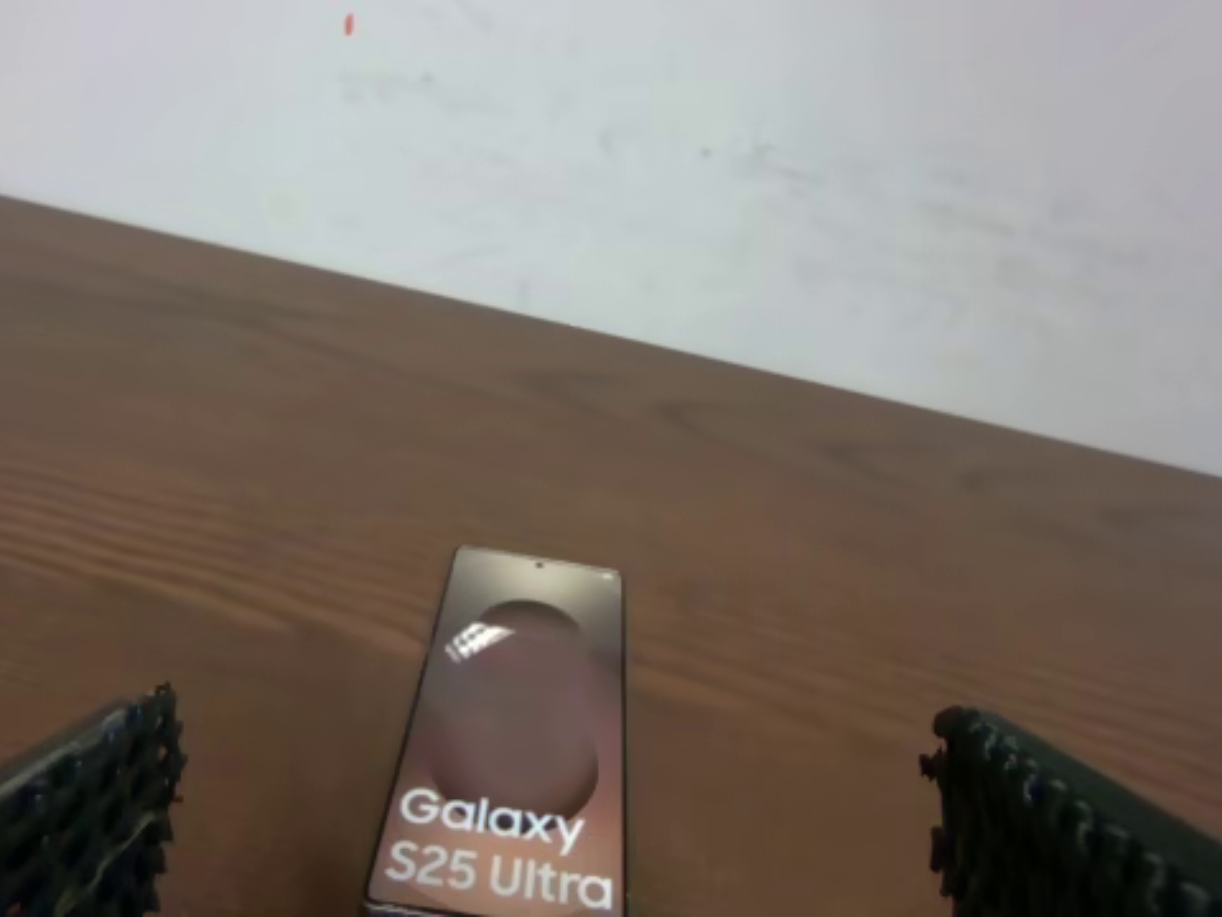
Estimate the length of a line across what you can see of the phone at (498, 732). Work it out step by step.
Actual size: about 7.7 cm
Opposite edges: (406, 732), (625, 732)
Apparent size = 625 - 406 = 219 px
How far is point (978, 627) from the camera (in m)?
0.41
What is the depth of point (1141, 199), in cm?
54.9
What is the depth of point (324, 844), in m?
0.25
